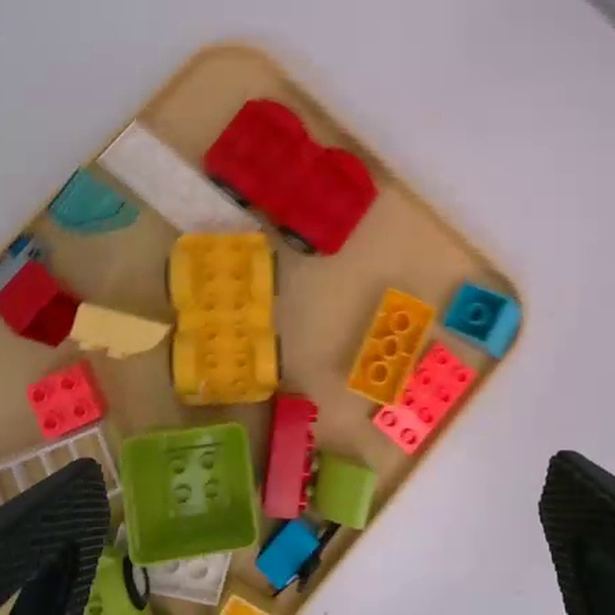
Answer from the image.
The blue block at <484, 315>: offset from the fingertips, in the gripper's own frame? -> Move the gripper 9.7cm right, 8.4cm down and 21.5cm forward.
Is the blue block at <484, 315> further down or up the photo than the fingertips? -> In the photo, the blue block at <484, 315> appears further up.
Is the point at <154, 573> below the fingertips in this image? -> Yes.
